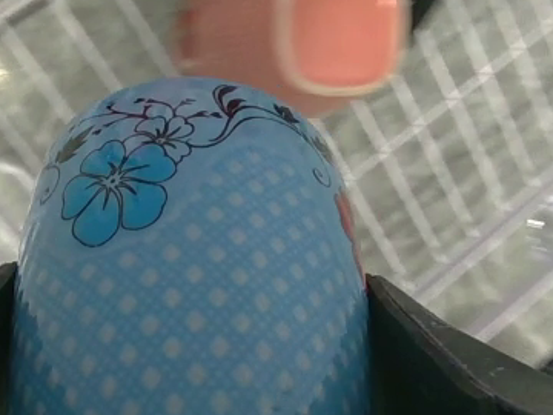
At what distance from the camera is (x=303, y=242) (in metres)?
0.110

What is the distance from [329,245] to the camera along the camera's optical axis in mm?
116

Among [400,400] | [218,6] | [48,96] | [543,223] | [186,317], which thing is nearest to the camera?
[186,317]

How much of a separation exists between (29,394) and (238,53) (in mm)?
162

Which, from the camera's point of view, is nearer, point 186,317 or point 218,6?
point 186,317

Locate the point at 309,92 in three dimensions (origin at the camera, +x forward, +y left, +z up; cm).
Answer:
(21.7, -1.1, 4.1)

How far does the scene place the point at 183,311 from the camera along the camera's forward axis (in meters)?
0.093

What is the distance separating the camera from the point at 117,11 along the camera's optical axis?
32.1 centimetres

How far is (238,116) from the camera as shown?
12.5 cm

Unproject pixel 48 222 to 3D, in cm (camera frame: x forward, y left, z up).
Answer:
(11.3, 4.4, -0.3)

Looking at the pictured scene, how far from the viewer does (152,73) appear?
0.334 meters

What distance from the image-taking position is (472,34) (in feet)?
1.330

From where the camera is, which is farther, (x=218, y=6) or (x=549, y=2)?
(x=549, y=2)

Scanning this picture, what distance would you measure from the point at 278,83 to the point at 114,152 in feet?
0.359

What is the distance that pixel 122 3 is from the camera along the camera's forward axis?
0.321 metres

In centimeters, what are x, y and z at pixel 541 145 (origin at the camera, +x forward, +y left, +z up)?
(44.5, -18.8, 4.4)

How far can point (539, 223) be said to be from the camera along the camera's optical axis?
1.507ft

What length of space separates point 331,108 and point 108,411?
16.9 cm

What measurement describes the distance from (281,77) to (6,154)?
0.589 ft

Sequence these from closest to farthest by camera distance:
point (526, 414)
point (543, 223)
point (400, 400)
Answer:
point (526, 414) < point (400, 400) < point (543, 223)

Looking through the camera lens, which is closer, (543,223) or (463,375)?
(463,375)

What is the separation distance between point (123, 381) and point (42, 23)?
0.272 m

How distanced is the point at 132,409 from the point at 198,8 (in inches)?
8.19
